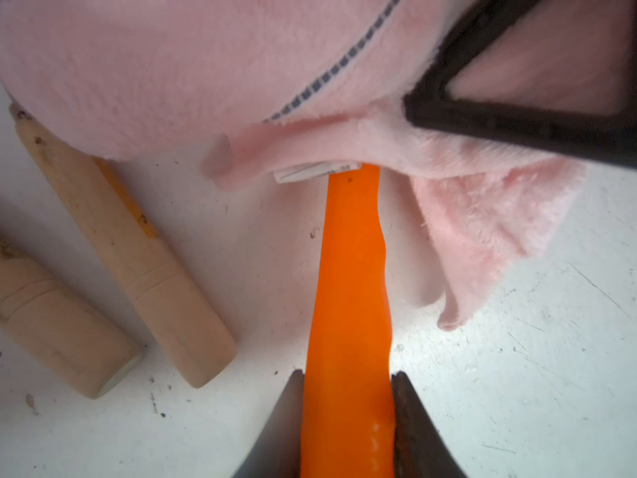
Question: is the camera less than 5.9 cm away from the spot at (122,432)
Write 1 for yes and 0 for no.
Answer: 0

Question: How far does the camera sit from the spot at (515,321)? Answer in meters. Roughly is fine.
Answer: 0.14 m.

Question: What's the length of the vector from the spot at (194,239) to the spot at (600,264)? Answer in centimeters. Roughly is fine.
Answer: Straight line: 22 cm.

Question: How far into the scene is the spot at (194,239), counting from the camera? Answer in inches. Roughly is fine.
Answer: Depth: 5 in.

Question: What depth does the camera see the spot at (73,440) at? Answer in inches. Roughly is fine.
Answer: About 6 in from the camera.

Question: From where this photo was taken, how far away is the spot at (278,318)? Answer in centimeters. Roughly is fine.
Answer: The spot at (278,318) sits about 14 cm away.

